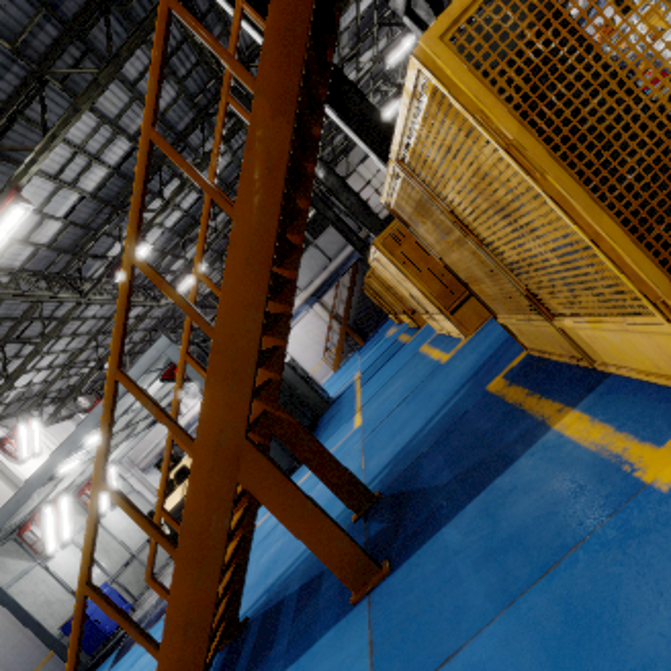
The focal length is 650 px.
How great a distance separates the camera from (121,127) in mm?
17299

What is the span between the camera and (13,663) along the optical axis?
1670 centimetres

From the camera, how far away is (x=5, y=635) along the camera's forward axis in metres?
17.3

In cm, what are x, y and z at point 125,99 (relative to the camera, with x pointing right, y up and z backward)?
(-507, 555, -1645)

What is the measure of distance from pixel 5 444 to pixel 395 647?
25.2 meters

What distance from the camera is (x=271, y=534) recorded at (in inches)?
430

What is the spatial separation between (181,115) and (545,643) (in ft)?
63.0

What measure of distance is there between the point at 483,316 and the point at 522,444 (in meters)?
6.33

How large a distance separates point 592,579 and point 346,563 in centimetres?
251

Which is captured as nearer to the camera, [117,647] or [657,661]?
[657,661]

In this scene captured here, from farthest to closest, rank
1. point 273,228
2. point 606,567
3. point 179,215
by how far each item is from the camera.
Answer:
point 179,215 → point 273,228 → point 606,567

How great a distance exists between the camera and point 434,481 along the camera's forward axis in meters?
6.00

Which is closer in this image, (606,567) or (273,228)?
(606,567)

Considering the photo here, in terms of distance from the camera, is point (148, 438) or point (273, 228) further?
point (148, 438)

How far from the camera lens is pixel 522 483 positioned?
4385 mm

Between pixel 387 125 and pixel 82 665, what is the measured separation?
48.6 ft

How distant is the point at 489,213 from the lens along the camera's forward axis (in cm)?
424

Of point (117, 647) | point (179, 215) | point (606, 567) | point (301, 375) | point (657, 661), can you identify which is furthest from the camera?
point (179, 215)

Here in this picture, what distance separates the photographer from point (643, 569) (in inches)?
105

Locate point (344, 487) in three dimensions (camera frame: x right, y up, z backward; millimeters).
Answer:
(99, -1730, -7145)

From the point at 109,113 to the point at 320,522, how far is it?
1414 centimetres

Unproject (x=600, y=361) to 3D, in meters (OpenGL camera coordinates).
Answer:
(1.95, -0.22, -4.90)

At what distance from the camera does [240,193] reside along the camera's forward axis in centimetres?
499
